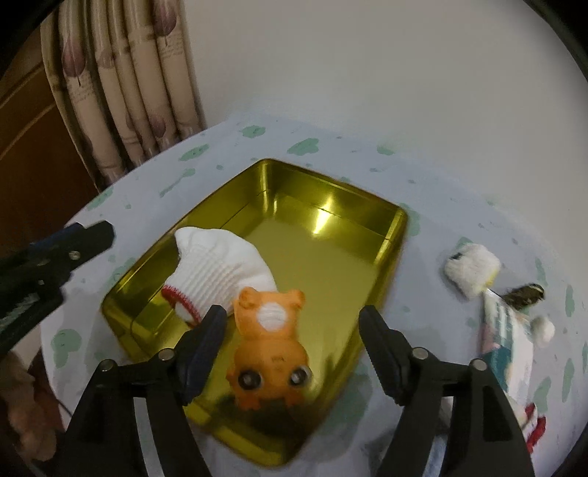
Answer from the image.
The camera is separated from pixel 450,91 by 215mm.
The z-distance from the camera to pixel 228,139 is 383mm.
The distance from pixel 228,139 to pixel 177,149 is 110mm.
